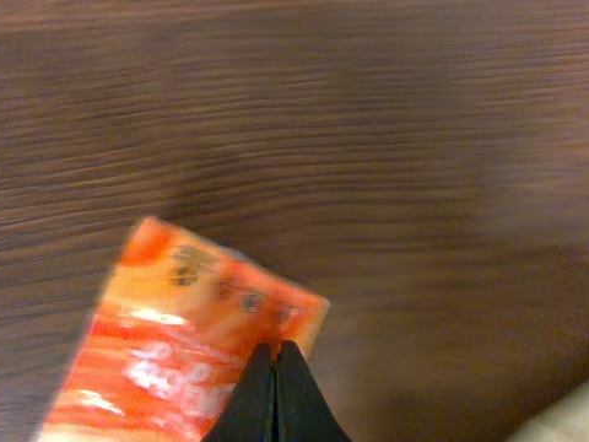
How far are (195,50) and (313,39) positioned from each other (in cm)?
4.0

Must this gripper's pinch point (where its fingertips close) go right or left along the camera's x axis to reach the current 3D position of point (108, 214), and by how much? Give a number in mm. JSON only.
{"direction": "left", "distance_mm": 52}

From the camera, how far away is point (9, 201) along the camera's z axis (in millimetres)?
114

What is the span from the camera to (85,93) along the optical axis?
119mm

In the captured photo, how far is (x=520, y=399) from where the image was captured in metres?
0.148

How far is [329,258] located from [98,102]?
0.290 ft

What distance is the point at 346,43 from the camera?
0.138 m

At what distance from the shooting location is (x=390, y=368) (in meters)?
0.138

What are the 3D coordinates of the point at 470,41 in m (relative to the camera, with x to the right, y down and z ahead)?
(0.065, -0.066, 0.148)

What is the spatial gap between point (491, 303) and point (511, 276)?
0.013 metres

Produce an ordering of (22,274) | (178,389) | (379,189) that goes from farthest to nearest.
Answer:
(379,189), (22,274), (178,389)

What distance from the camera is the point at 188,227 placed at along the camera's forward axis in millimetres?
125

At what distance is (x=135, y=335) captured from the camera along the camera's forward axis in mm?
88

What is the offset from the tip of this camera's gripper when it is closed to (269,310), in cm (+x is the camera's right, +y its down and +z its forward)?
(-0.1, -1.3, -0.3)

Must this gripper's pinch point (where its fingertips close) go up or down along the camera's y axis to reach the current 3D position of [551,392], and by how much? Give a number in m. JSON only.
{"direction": "down", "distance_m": 0.030}

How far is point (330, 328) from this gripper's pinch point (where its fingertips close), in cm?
4.2

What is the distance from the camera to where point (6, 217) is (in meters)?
0.114

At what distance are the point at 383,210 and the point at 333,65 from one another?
0.053 m

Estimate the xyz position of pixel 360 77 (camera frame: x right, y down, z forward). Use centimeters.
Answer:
(2.3, -4.9, 13.9)

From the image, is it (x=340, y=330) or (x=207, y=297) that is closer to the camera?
(x=207, y=297)

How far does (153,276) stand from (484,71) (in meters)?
0.136

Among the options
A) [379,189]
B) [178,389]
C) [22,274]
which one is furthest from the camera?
[379,189]

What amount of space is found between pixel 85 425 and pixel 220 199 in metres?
0.070

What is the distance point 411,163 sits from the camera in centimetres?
14.2

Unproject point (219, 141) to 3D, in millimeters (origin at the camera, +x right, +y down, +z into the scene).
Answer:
(-24, -25, 128)

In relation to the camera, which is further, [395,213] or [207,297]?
[395,213]
